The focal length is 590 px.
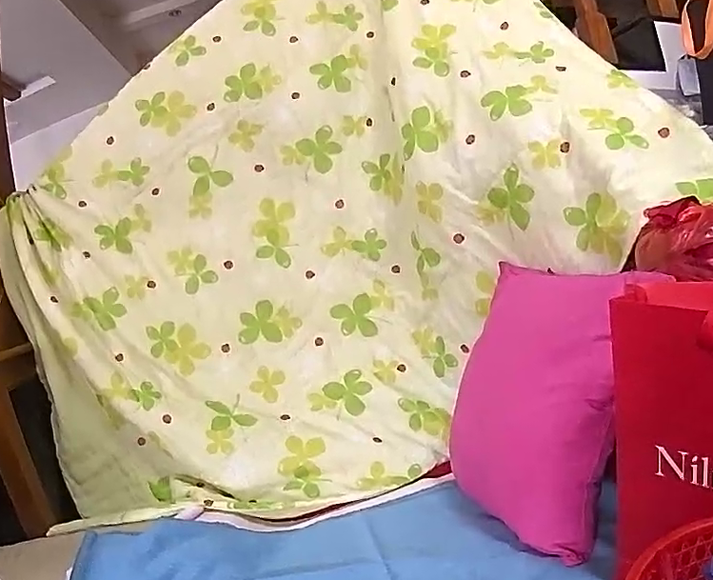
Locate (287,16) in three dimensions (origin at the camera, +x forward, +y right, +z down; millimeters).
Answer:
(1291, -175, -666)

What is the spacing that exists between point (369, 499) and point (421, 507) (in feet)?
0.422

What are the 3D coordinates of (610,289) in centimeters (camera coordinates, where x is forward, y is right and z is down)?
(68.6, 31.4, -1.3)

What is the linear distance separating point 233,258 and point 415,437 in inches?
21.37

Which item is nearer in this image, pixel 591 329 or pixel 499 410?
pixel 591 329

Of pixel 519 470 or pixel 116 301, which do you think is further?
pixel 116 301

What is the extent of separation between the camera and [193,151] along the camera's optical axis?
1.265 m

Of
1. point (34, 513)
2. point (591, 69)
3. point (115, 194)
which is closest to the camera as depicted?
point (591, 69)

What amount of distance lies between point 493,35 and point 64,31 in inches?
128.70

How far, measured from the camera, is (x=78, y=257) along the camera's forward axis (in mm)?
1223

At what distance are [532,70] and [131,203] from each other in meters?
0.869

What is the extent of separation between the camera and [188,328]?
48.05 inches

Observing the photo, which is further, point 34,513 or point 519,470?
point 34,513

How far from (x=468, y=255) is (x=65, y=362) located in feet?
2.866

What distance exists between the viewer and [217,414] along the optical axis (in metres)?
1.138

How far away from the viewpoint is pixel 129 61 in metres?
3.927

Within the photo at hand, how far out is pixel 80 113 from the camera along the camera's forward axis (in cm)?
401.2

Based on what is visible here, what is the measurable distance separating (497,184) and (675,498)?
0.618m

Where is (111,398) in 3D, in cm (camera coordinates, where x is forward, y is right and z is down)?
(110.0, -49.9, 19.3)

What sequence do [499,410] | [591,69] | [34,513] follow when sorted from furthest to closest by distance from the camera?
1. [34,513]
2. [591,69]
3. [499,410]

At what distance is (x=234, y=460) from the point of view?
1.072 metres

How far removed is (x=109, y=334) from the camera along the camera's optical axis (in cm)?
118.9

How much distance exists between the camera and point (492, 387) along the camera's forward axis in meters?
0.800
